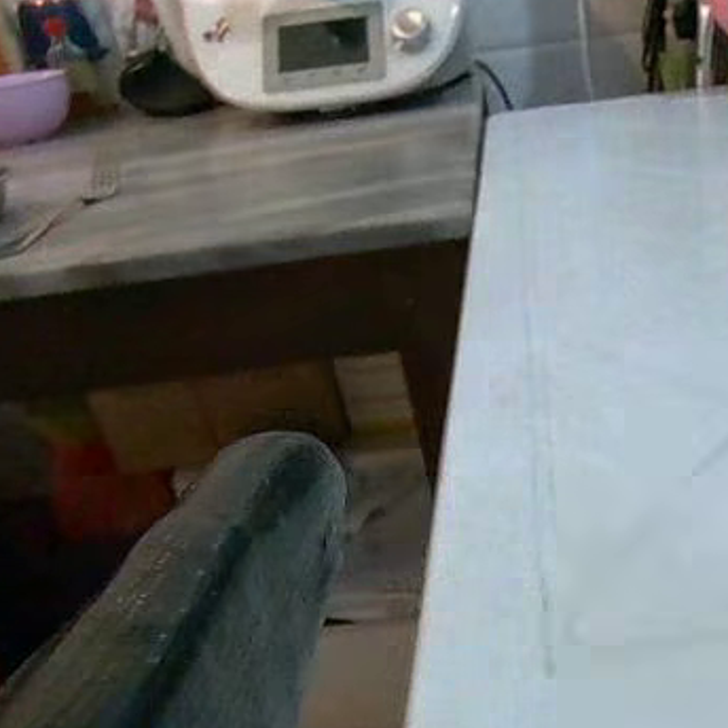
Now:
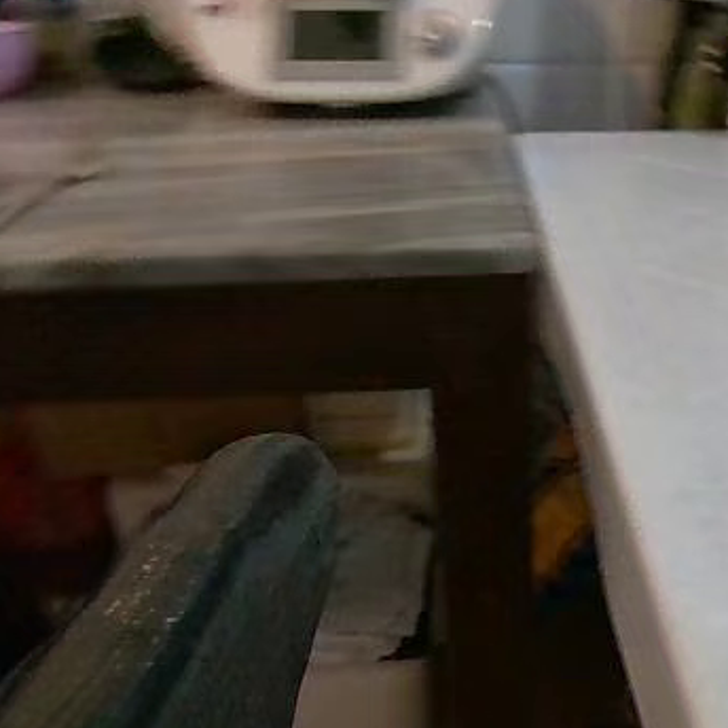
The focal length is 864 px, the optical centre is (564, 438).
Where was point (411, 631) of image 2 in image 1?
hidden
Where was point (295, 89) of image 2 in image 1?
[288, 99]
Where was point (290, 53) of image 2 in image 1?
[281, 66]
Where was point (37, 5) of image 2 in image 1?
[72, 51]
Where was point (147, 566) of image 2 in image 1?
on the gripper
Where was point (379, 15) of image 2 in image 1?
[363, 21]
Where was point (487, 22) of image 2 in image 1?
[455, 14]
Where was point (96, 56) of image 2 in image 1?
[120, 90]
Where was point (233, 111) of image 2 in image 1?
[243, 124]
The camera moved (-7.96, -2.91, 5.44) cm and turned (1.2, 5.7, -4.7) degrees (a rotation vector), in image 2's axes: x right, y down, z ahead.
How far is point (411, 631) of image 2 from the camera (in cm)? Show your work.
Match in image 1: hidden, so can't triangulate
Estimated depth ≈ 85.7 cm
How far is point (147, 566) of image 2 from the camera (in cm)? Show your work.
Match in image 1: it moves with the camera, so can't triangulate
Estimated depth ≈ 7.0 cm
